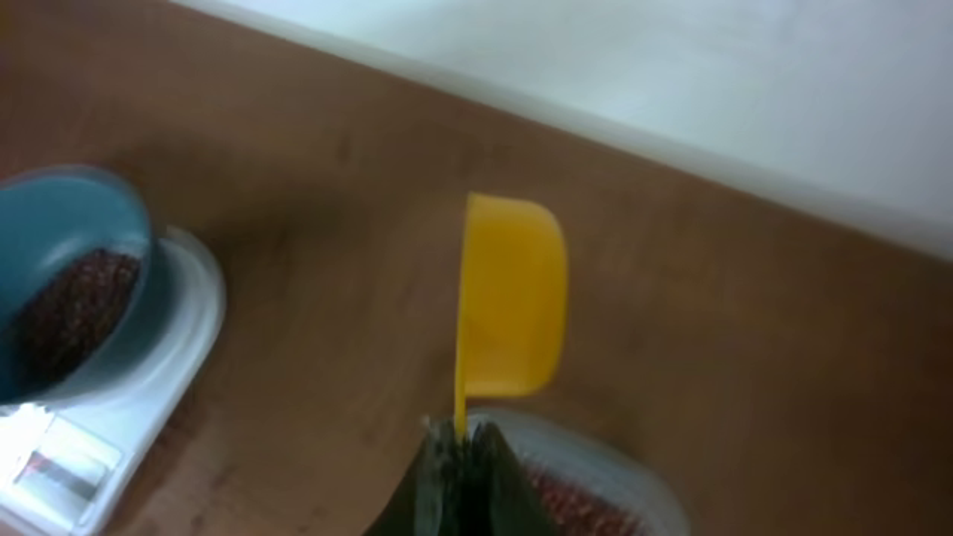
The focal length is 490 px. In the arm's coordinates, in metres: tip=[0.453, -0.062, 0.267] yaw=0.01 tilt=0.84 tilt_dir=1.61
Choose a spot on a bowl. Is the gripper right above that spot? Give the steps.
Bowl: at (67, 268)
Spot straight below the gripper: (483, 468)
Error right in the picture ≈ -0.330 m
Error up in the picture ≈ 0.142 m
Picture right, in the arm's axes = (cos(yaw), sin(yaw)) = (cos(0.01), sin(0.01)) = (1.000, 0.010)
Picture up, in the arm's axes = (-sin(yaw), cos(yaw)) = (-0.010, 1.000)
Move = error right × picture right + error up × picture up = -0.330 × (1.000, 0.010) + 0.142 × (-0.010, 1.000) = (-0.331, 0.139) m
New position = tip + move = (0.453, -0.062) + (-0.331, 0.139) = (0.122, 0.077) m
Distance to move = √((-0.331)² + 0.139²) = 0.359 m
Lined up (within 0.02 m)? 0.359 ≥ 0.02, so no
